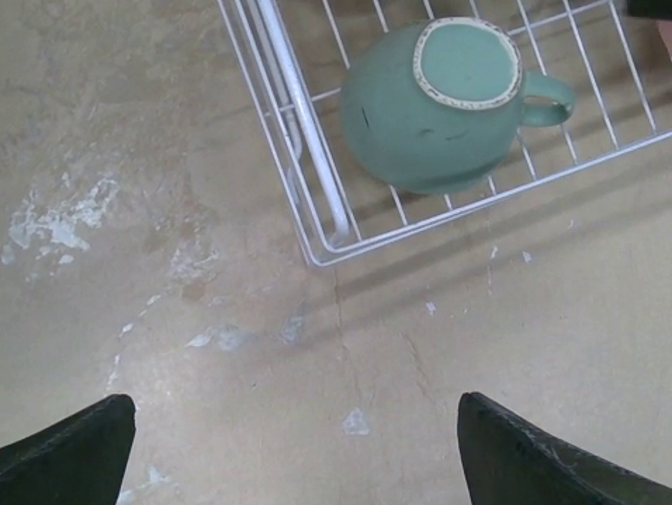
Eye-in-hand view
Input: one word, left or right: which side of the light blue mug near (435,106) is the rack near (653,106) on in the picture?
Output: Right.
Input: Camera-relative depth: does the light blue mug near (435,106) move closer or farther to get to the rack near (653,106)?
Output: Farther.
